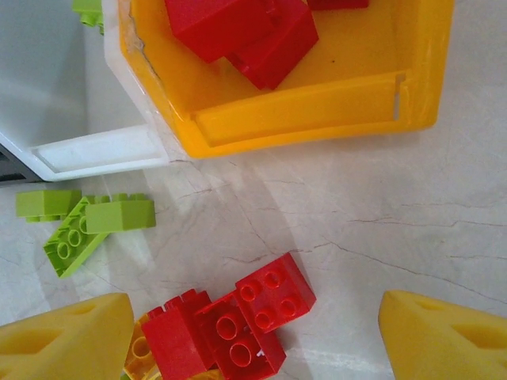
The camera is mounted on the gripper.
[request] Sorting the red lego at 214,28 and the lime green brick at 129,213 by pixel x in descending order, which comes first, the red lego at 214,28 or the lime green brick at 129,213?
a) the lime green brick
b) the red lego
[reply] b
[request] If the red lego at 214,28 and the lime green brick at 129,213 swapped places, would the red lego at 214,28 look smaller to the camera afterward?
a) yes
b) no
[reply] a
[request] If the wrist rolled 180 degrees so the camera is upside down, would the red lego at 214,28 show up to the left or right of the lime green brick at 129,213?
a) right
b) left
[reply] b
